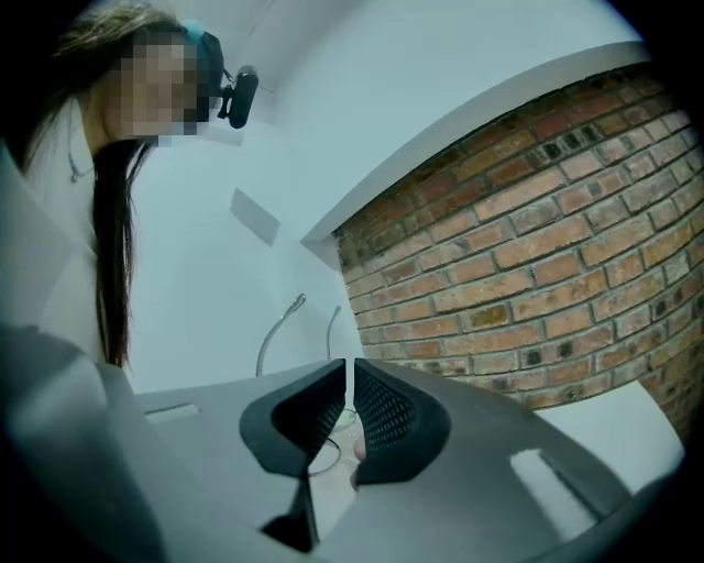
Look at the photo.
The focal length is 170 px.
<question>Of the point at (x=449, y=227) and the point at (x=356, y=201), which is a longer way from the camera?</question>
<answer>point at (x=356, y=201)</answer>
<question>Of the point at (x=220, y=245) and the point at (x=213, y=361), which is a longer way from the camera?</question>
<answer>point at (x=220, y=245)</answer>
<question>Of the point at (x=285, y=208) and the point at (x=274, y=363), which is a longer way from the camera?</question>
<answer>point at (x=285, y=208)</answer>
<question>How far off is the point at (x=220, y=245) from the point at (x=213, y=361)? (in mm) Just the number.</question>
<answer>357</answer>
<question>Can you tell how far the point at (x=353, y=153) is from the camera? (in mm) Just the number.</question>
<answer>366</answer>
